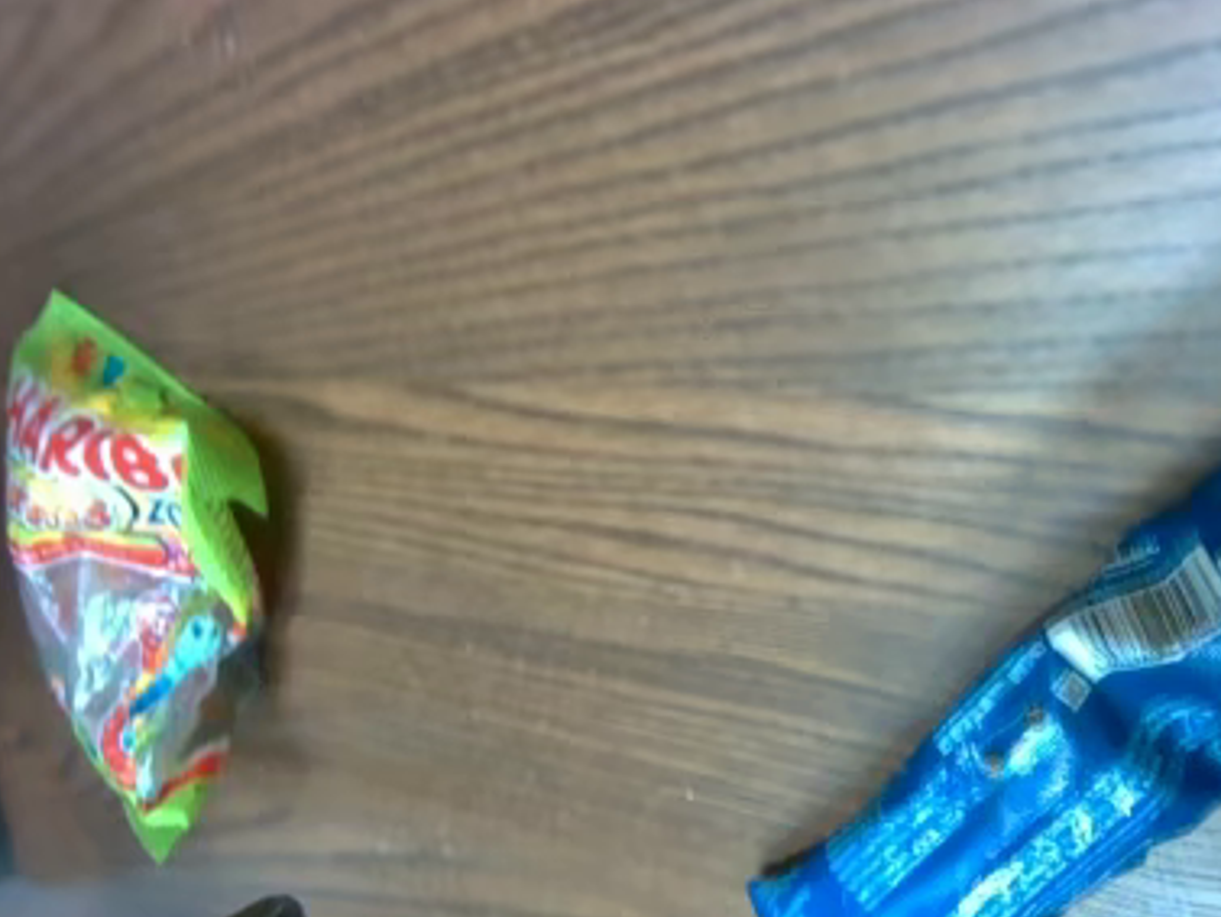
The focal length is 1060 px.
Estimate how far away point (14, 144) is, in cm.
36.5
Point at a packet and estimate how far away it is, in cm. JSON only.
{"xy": [134, 464], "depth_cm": 32.7}
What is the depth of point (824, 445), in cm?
25.2
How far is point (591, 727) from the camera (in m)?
0.315
